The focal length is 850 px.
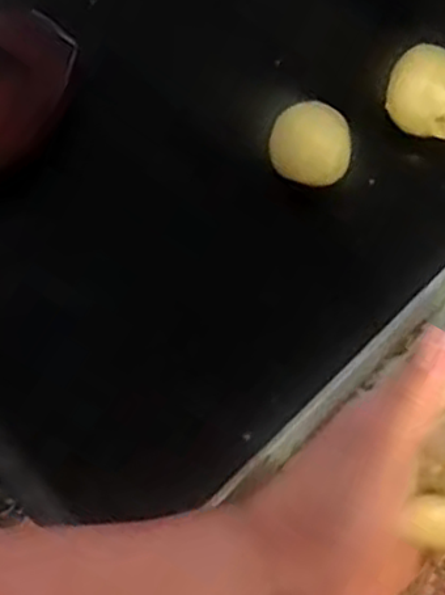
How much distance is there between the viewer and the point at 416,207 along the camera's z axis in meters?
0.80

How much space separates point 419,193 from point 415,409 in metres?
0.51

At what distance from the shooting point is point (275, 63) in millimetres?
844

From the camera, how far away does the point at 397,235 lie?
81.2 centimetres

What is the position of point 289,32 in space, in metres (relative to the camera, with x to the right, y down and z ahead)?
(0.069, -0.262, 0.858)

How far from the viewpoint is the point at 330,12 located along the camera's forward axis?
0.87 m

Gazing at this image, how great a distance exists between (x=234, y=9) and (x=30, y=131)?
0.23 meters

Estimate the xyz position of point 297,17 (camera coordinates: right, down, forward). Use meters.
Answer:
(0.077, -0.278, 0.863)

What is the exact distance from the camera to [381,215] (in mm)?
799

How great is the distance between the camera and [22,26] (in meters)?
0.83

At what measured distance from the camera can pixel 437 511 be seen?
338 millimetres

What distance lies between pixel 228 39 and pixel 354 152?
0.567ft

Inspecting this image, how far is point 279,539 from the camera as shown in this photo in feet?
1.05

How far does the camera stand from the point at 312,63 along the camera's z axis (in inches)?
33.33

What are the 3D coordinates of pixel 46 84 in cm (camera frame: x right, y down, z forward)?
(-16.1, -19.6, 82.2)
